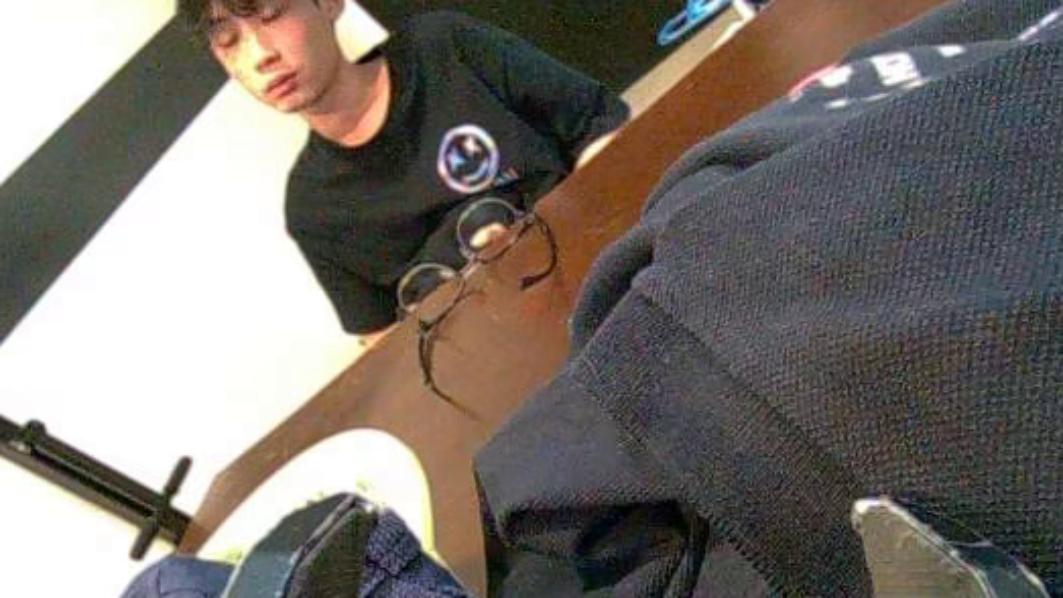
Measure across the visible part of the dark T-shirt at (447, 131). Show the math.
Actual size ≈ 39.3 cm
Endpoints: (304, 253), (540, 53)
Size in pixels = √((540 - 304)² + (253 - 53)²) = 309 px
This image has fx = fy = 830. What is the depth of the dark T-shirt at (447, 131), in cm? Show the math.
Distance from the camera = focal length × actual size / size in pixels = 830 × 39.3 / 309 = 105.6 cm
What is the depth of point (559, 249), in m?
0.545
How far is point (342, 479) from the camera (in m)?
0.345
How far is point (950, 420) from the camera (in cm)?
10.5
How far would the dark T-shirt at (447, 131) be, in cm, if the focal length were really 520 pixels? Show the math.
Distance from the camera = focal length × actual size / size in pixels = 520 × 39.3 / 309 = 66.1 cm
